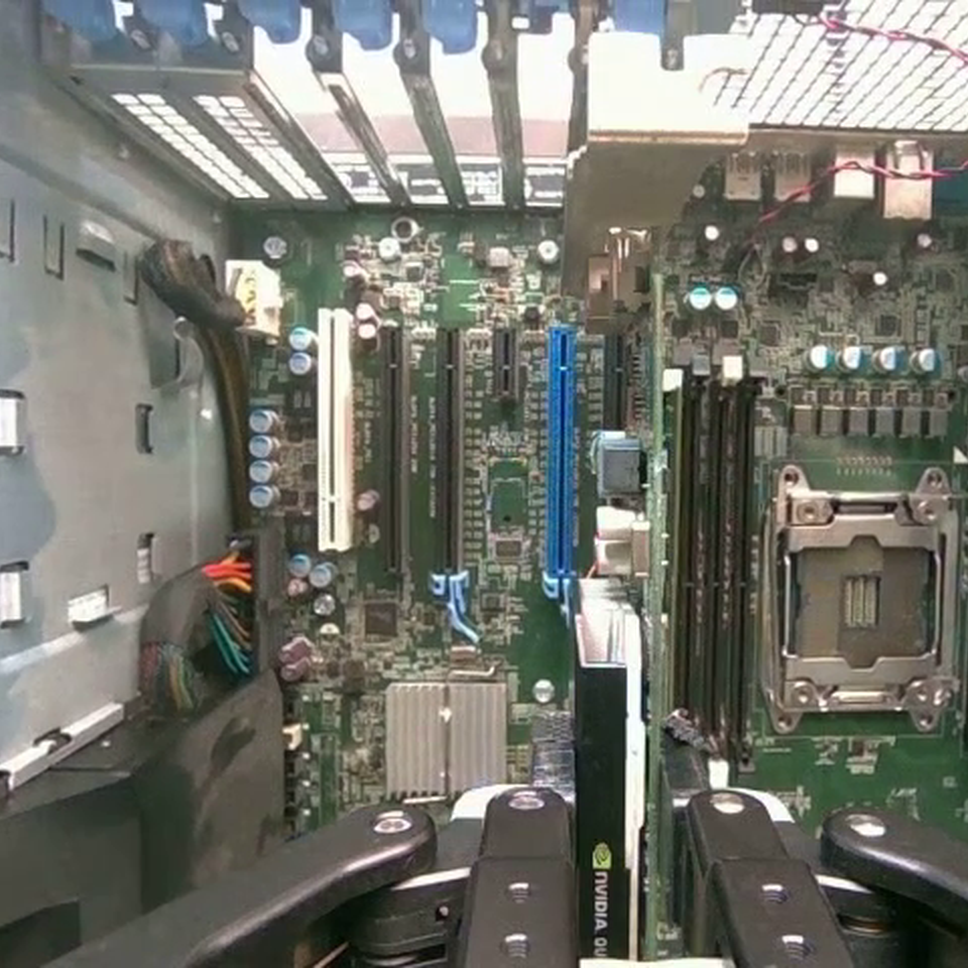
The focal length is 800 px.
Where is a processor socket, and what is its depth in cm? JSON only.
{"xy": [862, 597], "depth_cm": 30.4}
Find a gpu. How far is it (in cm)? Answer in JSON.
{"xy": [610, 807], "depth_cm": 12.0}
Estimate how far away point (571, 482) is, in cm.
29.5
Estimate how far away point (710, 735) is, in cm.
30.2
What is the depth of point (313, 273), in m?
0.29
